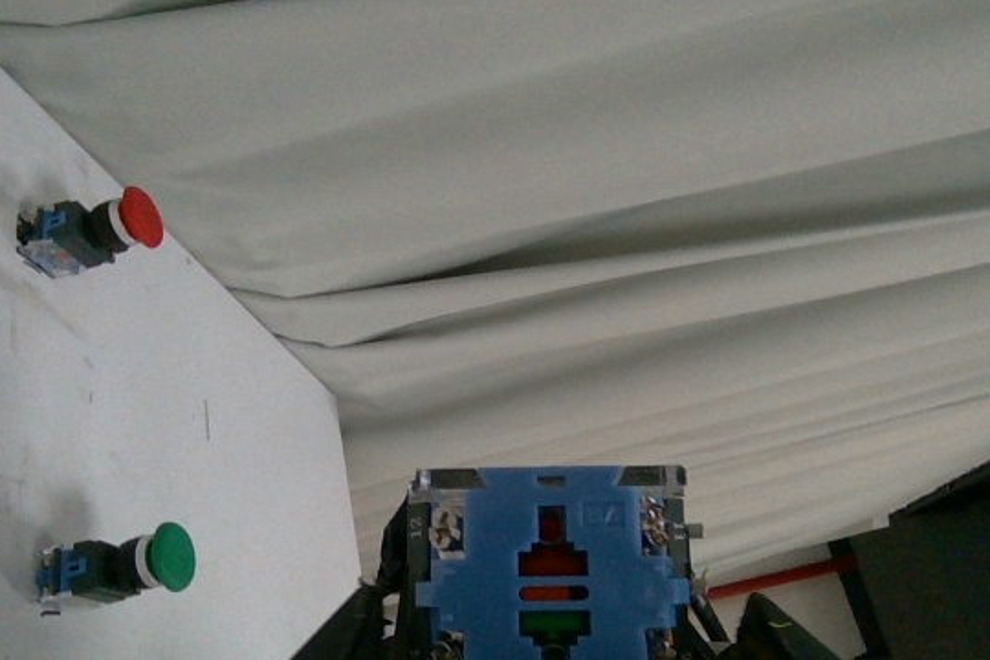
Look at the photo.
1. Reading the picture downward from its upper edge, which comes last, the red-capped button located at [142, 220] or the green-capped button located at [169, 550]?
the green-capped button
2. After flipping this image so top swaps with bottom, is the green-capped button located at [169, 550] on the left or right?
left
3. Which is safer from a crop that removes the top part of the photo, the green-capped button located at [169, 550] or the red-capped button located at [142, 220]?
the green-capped button
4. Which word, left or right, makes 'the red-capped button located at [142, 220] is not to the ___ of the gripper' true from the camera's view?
right
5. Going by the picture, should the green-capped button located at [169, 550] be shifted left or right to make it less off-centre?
right
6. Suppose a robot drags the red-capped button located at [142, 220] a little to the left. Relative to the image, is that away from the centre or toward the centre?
away from the centre
